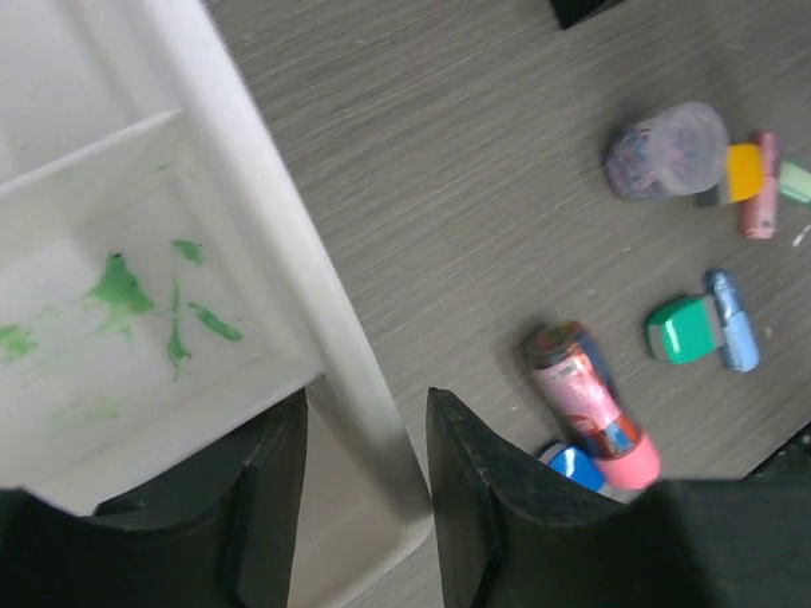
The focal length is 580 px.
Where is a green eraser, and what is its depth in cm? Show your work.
Location: (683, 324)
Endpoints: (648, 339), (719, 321)
Apparent size = √((719 - 648)² + (339 - 321)²) = 73 px
Actual size ≈ 5.7 cm
Depth = focal length × actual size / apparent size = 580 × 5.7 / 73 = 45.3 cm
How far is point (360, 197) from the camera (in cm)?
36.6
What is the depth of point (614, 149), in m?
0.415
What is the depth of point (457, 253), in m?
0.390
